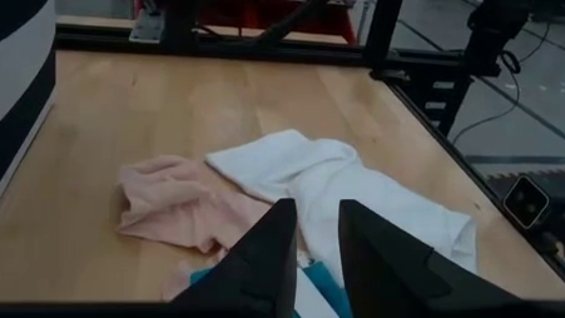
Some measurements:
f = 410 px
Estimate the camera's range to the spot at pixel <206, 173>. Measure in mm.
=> 426mm
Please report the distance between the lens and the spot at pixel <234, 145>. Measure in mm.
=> 477mm
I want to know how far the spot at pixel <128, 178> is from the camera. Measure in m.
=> 0.398m
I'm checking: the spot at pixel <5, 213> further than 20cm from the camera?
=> Yep
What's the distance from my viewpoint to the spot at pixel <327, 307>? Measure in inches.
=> 10.5in
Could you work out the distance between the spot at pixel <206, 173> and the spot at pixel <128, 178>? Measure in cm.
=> 7.7cm
